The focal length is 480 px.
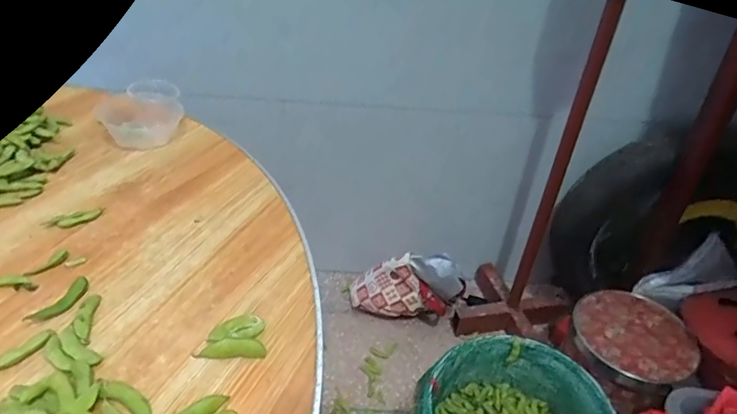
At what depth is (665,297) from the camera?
44.91 inches

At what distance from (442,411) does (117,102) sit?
29.93 inches

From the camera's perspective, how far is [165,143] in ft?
2.188

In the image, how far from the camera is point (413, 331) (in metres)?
1.399

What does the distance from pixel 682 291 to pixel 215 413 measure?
1170mm

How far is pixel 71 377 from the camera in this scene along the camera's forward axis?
360mm

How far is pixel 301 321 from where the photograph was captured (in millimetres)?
425

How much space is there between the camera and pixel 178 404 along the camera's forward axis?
356 millimetres

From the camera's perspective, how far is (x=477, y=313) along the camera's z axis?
1354mm

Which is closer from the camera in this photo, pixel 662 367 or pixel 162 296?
pixel 162 296

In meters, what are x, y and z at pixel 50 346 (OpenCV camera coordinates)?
(-0.256, 0.112, 0.385)

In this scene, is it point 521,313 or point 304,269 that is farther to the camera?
point 521,313

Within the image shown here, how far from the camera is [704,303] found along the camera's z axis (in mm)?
1079

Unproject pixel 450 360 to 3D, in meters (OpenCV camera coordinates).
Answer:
(0.154, 0.289, 0.901)

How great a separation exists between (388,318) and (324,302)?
207 millimetres

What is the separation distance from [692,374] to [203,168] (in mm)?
994

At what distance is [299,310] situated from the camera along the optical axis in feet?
1.429

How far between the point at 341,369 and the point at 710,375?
82.0 centimetres

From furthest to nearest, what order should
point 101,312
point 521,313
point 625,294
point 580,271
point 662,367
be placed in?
point 580,271 > point 521,313 > point 625,294 > point 662,367 > point 101,312

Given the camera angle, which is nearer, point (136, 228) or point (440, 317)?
point (136, 228)

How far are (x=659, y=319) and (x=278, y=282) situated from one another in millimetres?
965

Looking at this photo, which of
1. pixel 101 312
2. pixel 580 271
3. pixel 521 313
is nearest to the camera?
pixel 101 312

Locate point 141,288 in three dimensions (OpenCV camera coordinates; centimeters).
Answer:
(-21.2, 7.7, 44.8)
